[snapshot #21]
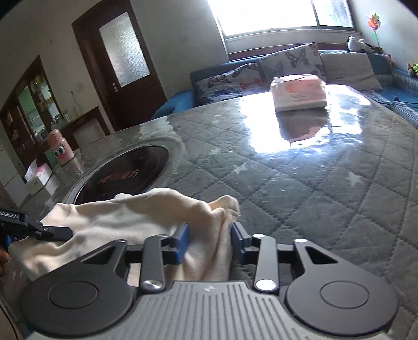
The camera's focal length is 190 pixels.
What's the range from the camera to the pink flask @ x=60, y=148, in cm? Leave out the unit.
60.8
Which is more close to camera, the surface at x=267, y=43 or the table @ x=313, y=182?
table @ x=313, y=182
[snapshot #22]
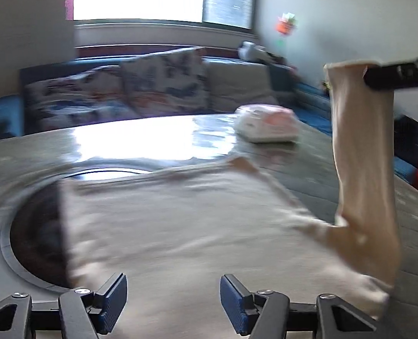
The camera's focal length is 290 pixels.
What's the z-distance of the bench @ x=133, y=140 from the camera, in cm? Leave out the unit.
52.9
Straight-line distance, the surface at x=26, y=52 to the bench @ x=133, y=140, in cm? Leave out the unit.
166.2
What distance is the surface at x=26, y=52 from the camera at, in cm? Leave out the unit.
154.2
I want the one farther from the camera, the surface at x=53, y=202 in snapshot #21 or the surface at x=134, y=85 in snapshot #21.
surface at x=134, y=85 in snapshot #21
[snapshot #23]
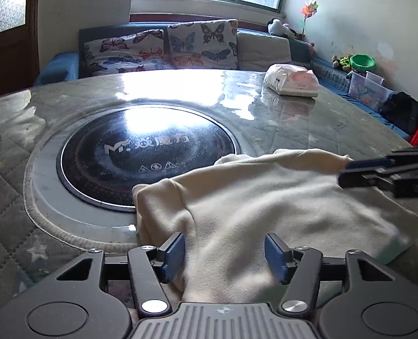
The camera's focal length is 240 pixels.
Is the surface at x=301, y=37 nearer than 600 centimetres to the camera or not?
Yes
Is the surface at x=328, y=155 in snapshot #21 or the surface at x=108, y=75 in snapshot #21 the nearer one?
surface at x=328, y=155 in snapshot #21
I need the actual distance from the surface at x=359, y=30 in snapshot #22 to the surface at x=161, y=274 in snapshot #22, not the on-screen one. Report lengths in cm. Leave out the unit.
262.7
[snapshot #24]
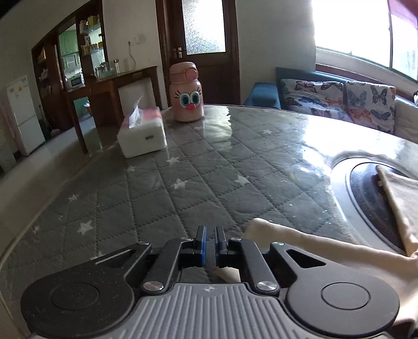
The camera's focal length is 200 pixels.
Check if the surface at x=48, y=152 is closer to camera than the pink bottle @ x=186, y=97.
No
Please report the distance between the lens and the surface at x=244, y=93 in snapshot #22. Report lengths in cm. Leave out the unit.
222.7
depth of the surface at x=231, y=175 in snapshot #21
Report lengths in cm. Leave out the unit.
24.6
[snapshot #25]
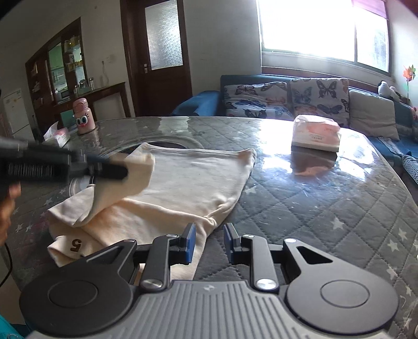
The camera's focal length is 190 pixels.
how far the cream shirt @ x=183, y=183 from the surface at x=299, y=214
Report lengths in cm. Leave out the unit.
19.3
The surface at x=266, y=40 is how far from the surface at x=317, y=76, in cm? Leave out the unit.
89.7
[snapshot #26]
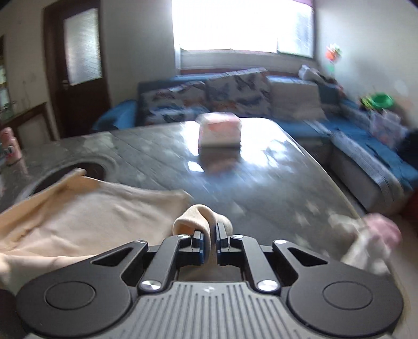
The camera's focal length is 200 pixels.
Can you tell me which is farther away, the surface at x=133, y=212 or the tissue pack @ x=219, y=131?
tissue pack @ x=219, y=131
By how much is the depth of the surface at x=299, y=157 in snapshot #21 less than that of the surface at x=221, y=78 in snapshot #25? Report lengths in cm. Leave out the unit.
157.5
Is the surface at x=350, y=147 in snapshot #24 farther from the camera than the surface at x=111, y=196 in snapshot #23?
Yes
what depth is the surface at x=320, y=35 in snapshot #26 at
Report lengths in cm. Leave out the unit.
214.6
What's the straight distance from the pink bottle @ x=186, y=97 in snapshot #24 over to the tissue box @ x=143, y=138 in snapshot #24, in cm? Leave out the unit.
17.1
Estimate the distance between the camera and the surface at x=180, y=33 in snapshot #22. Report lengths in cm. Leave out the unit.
265.8
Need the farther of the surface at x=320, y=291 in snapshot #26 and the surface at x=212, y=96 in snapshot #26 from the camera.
surface at x=212, y=96 in snapshot #26
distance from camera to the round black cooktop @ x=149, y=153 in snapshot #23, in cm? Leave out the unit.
28.9
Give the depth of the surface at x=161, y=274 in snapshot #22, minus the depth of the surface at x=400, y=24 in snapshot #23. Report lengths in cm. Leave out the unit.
-112.8
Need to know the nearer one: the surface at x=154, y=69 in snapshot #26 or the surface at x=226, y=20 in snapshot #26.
surface at x=154, y=69 in snapshot #26
